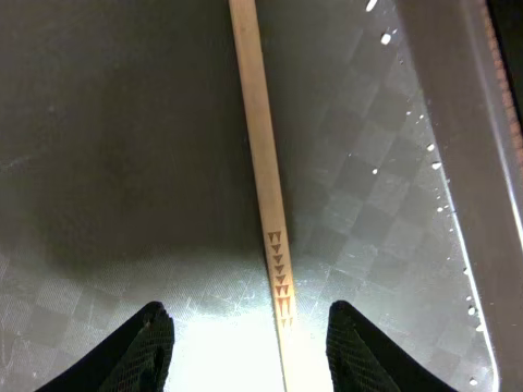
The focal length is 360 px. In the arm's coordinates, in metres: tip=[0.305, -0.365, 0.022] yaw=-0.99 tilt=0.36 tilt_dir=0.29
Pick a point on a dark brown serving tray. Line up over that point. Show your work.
Dark brown serving tray: pixel (56, 130)
Going straight down, the gripper lands at: (233, 288)
Error right in the image ≈ -0.056 m
Error up in the image ≈ 0.052 m
Image right, in the arm's axes = (cos(yaw), sin(yaw)) = (cos(-0.99), sin(-0.99)) = (0.549, -0.836)
Image up, in the arm's axes = (-sin(yaw), cos(yaw)) = (0.836, 0.549)
Move = error right × image right + error up × image up = -0.056 × (0.549, -0.836) + 0.052 × (0.836, 0.549) = (0.013, 0.075) m
New position = tip + move = (0.305, -0.365) + (0.013, 0.075) = (0.318, -0.290) m
Length of the move = √(0.013² + 0.075²) = 0.076 m
Lined up before the move (within 0.02 m)? 0.076 ≥ 0.02, so no
